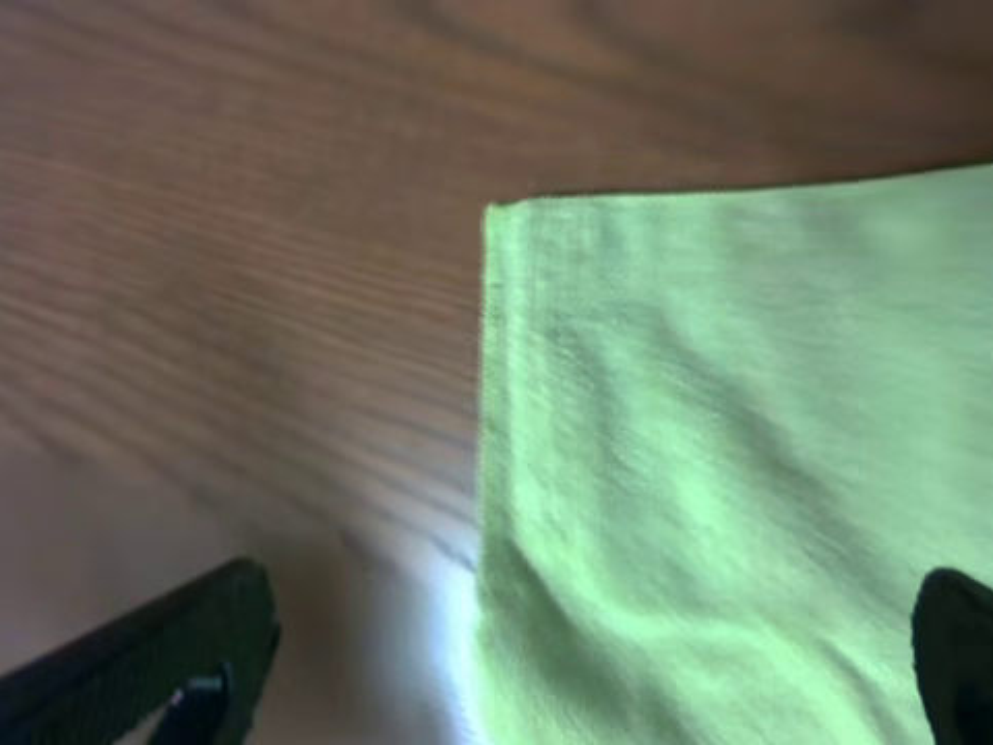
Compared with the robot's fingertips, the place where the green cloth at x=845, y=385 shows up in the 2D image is higher.
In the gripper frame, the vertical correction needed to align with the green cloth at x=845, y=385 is 0.031 meters down.
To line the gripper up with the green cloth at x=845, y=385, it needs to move 0.089 meters to the right.
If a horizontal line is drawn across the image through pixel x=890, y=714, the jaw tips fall above it.
